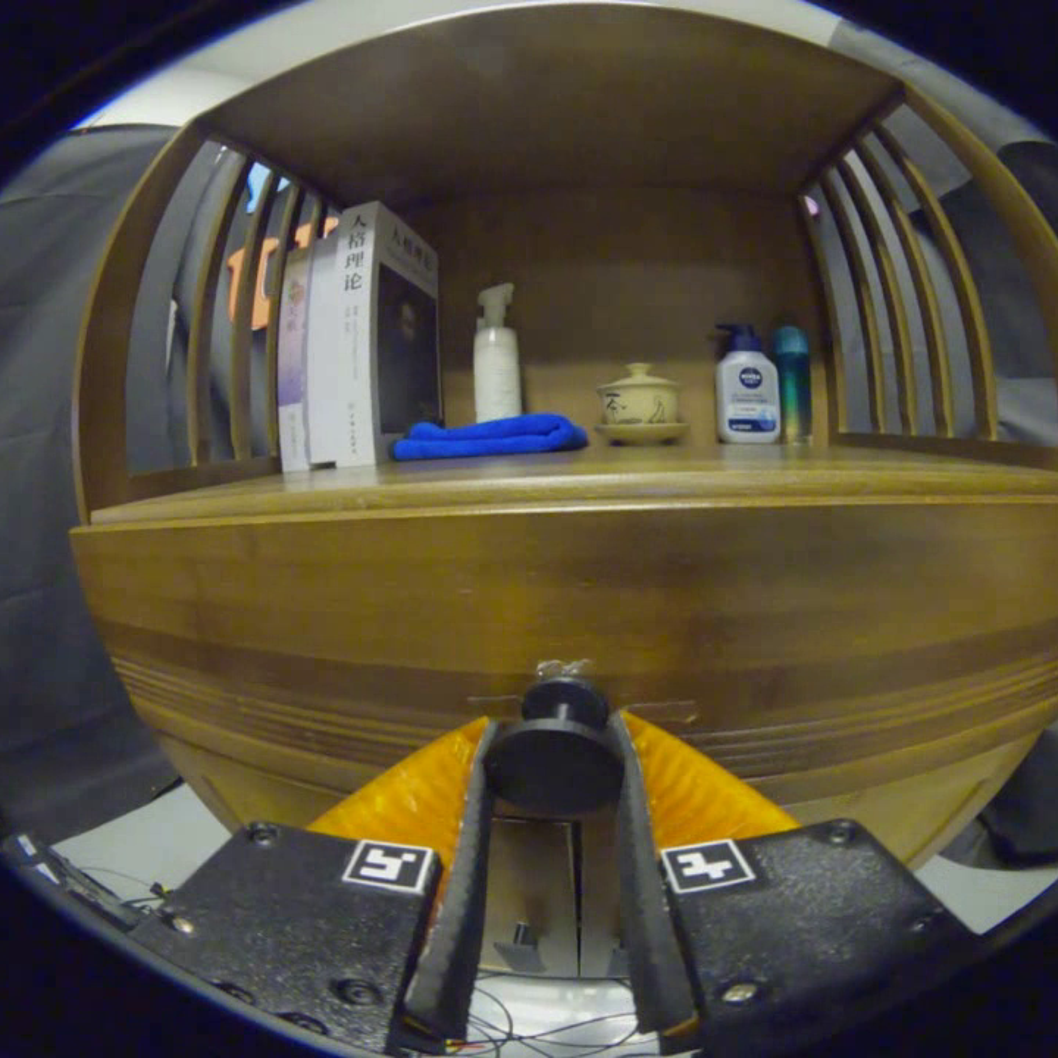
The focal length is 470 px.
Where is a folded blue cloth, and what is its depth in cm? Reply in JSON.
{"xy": [488, 438], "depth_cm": 34.1}
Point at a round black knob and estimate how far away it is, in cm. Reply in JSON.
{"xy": [554, 757], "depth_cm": 10.7}
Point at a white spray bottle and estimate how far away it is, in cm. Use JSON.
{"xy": [495, 360], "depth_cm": 41.3}
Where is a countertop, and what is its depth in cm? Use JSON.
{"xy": [607, 478], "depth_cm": 13.5}
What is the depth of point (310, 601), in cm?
14.3
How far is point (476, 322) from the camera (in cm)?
42.8
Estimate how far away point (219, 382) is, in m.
0.279
